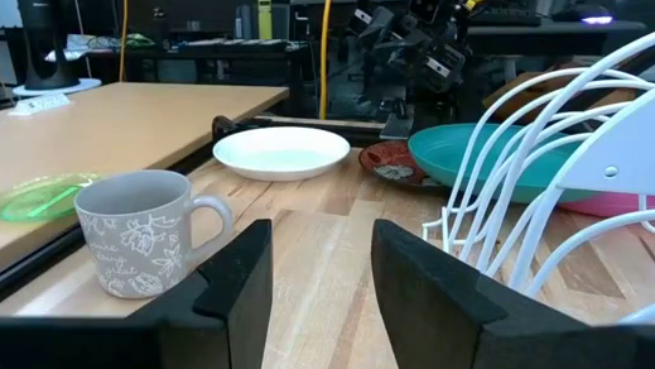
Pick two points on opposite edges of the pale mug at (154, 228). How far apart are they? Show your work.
True size ≈ 12.5 cm
Opposite edges: (91, 250), (227, 204)
Size in the image = √((227 − 91)² + (250 − 204)²) = 144 px
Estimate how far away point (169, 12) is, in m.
2.744
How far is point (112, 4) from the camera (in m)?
3.690
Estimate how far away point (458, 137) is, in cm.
65.4
